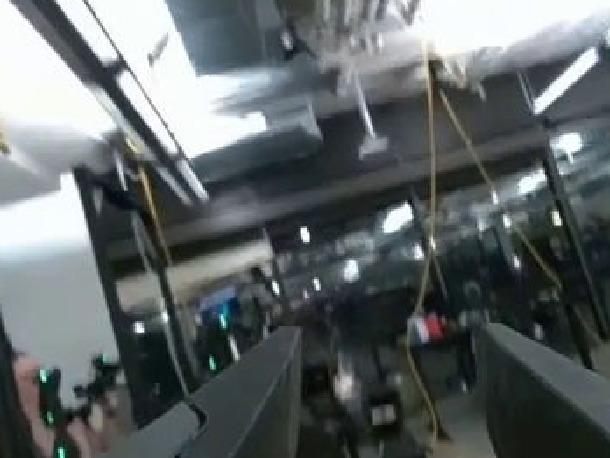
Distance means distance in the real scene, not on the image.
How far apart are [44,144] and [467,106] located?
11.654 feet

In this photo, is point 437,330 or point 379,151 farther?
point 379,151

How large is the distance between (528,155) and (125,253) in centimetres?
357.5

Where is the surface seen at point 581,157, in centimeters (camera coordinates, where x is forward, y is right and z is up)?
(508.6, 251.6, 65.7)

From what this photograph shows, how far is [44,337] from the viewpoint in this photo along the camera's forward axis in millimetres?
3899

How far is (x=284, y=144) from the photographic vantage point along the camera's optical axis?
16.388ft

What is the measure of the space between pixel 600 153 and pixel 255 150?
311.2 cm

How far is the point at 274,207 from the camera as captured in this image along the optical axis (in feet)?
17.103

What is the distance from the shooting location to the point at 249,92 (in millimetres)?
3970

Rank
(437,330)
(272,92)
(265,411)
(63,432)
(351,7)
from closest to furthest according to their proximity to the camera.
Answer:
1. (265,411)
2. (63,432)
3. (351,7)
4. (272,92)
5. (437,330)

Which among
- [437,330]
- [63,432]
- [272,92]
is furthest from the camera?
[437,330]

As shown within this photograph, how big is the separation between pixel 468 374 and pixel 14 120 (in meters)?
3.946

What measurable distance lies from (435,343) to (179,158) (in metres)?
2.526

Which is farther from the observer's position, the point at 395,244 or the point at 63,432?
the point at 395,244

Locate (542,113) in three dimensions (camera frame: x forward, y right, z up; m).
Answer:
(5.226, 2.205, 1.074)

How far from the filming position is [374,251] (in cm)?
510.9

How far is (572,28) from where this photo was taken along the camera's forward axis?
4762mm

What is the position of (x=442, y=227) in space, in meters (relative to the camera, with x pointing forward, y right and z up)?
(5.082, 1.236, 0.015)

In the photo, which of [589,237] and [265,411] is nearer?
[265,411]

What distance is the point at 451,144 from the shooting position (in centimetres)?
522.7

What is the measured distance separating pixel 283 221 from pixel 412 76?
5.526 ft

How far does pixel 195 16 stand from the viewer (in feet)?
10.688

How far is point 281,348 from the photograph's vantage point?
9.5 centimetres
